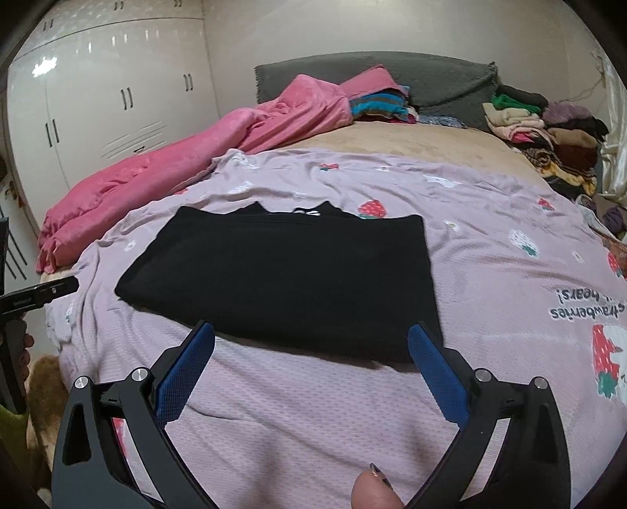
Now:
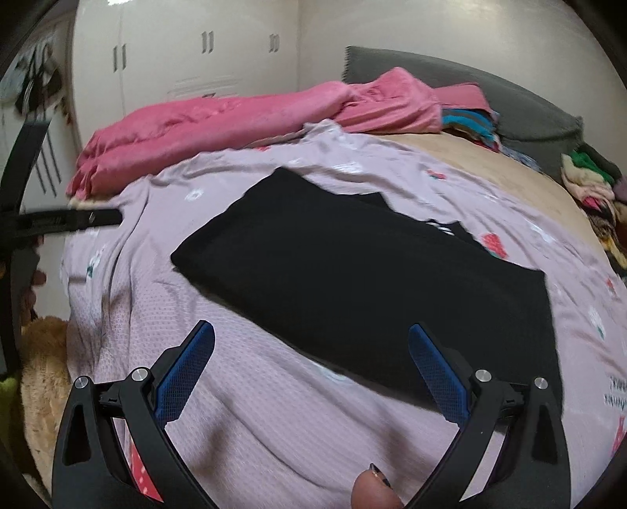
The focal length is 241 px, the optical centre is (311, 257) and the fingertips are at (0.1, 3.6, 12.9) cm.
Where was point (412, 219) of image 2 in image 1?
[284, 214]
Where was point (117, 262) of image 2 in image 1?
[83, 308]
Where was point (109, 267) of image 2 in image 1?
[79, 312]
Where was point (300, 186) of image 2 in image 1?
[194, 216]
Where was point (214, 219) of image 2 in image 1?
[137, 259]
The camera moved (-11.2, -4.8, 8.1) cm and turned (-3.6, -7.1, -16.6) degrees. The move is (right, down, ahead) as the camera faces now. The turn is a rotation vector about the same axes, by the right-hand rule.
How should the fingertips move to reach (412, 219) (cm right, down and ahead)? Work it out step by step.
Match in image 1: (284, 214)
Lens distortion: too large to triangulate
Depth by eye ≈ 30.5 cm
Right of the camera ≈ 13.7 cm
Down from the camera ≈ -5.1 cm
From the fingertips = (right, down, depth) - fingertips = (13.7, -5.1, 30.5) - (0.1, 3.6, 12.9) = (13.6, -8.7, 17.6) cm
Between the fingers? no
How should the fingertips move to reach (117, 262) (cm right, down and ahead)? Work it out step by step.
Match in image 1: (83, 308)
Lens distortion: too large to triangulate
Depth by eye ≈ 21.4 cm
Right of the camera ≈ -22.8 cm
Down from the camera ≈ 0.6 cm
From the fingertips = (right, down, depth) - fingertips = (-22.8, 0.6, 21.4) - (0.1, 3.6, 12.9) = (-22.9, -3.0, 8.5) cm
Between the fingers? no
